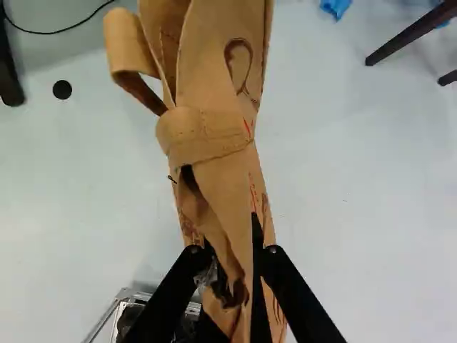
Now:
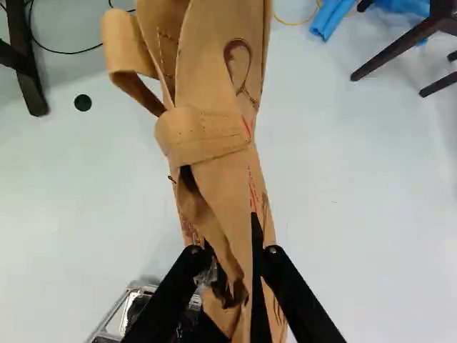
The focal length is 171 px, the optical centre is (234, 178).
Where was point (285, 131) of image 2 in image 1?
[292, 121]
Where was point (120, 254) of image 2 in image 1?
[109, 259]
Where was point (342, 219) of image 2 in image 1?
[352, 220]
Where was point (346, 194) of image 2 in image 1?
[357, 192]
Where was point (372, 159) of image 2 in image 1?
[386, 154]
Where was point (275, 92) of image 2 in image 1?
[281, 77]
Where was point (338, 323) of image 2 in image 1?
[344, 328]
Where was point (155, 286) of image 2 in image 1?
[147, 293]
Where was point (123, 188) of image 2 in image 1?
[109, 186]
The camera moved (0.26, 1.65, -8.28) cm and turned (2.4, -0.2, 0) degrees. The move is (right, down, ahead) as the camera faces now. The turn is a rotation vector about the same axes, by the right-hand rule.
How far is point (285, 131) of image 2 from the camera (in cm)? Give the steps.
Same point in image 1: (292, 121)
Lens distortion: small
With the camera's turn undone = (292, 121) rotated by (-2.4, 0.2, 0) degrees = (292, 129)
Shift in x = 292 − 285 = 7 px, too small to triangulate
Estimated depth ≈ 82.0 cm
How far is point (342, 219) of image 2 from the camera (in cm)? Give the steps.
Same point in image 1: (352, 220)
Lens distortion: small
With the camera's turn undone = (352, 220) rotated by (-2.4, 0.2, 0) degrees = (354, 228)
Shift in x = 354 − 342 = 12 px
Pixels from centre = 354 − 234 = 120 px
Depth = (focal length × move right − pixels from centre × move ahead) / shift = (171 × 0.26 − 120 × (-8.28)) / 12 = (44.46 − (-993.6)) / 12 = 1038.06 / 12 = 86.5 cm
